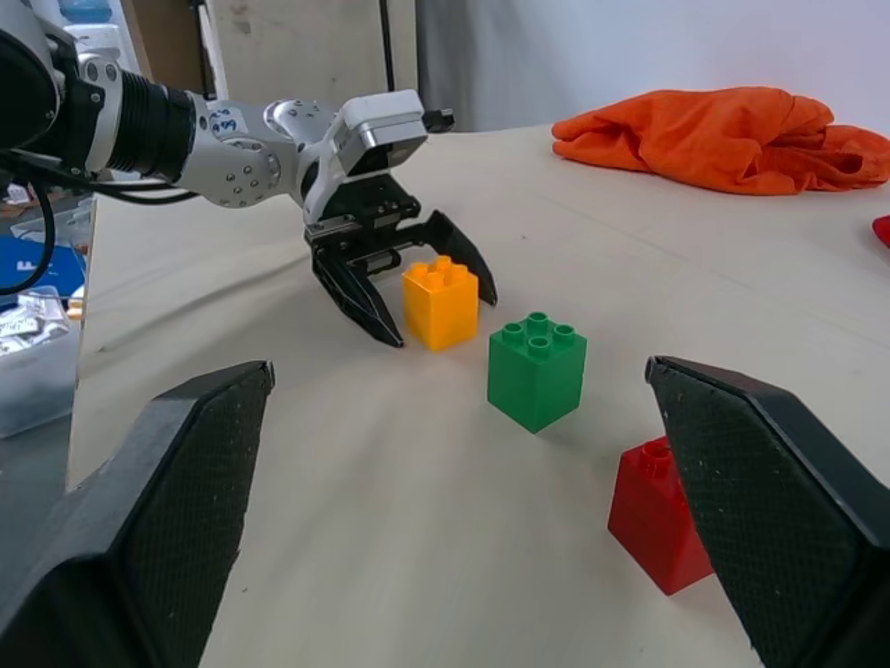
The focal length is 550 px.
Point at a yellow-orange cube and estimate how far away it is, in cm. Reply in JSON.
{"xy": [440, 288], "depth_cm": 29.0}
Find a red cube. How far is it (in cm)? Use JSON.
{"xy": [650, 521], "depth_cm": 17.7}
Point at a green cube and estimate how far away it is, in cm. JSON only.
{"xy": [536, 355], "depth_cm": 23.5}
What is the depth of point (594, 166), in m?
0.634
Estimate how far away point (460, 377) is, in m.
0.286
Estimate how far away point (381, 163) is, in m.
0.314
